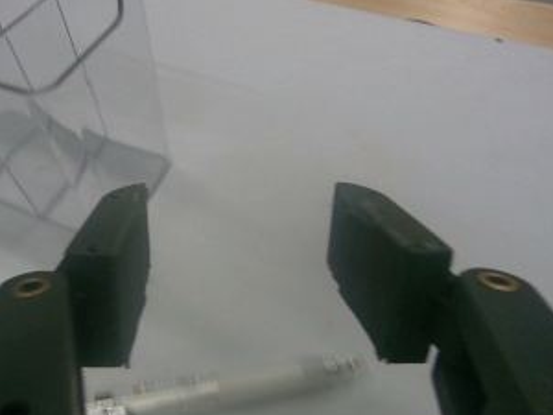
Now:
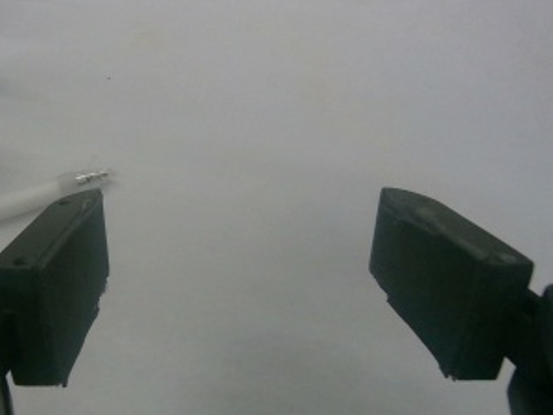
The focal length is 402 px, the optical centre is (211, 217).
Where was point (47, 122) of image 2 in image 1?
[263, 259]
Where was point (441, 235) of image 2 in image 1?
on the gripper
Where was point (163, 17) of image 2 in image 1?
[385, 128]
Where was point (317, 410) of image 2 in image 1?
out of view
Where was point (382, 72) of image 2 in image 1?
out of view
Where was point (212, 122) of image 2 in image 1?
hidden
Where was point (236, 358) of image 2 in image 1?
out of view
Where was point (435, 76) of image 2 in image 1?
out of view
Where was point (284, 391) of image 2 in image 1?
out of view
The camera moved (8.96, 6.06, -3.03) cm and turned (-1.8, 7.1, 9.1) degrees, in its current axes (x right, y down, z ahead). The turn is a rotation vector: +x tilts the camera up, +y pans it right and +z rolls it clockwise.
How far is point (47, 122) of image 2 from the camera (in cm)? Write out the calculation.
Same point in image 1: (263, 259)
Lens distortion: small
With the camera's turn undone = (263, 259) rotated by (1.8, -7.1, -9.1) degrees = (218, 241)
Disparity in x = 218 - 47 = 171 px
Pixels from centre = 218 - 211 = 7 px
Depth = (focal length × move right - pixels from centre × move ahead) / disparity = (402 × 8.96 - 7 × (-3.03)) / 171 = (3601.92 - (-21.21)) / 171 = 3623.13 / 171 = 21.2 cm
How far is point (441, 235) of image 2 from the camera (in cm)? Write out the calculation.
Same point in image 1: it moves with the camera, so can't triangulate
Depth by eye ≈ 7.8 cm
